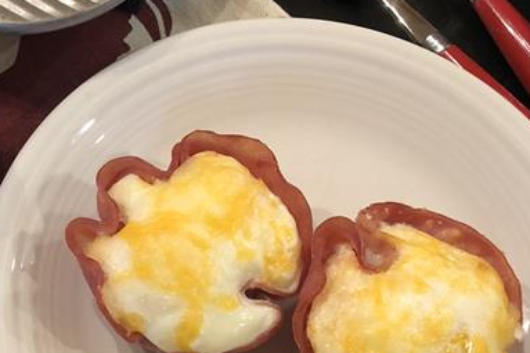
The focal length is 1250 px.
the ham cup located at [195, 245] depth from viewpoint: 35.9cm
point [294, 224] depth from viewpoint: 37.0cm
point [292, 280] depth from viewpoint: 37.0cm
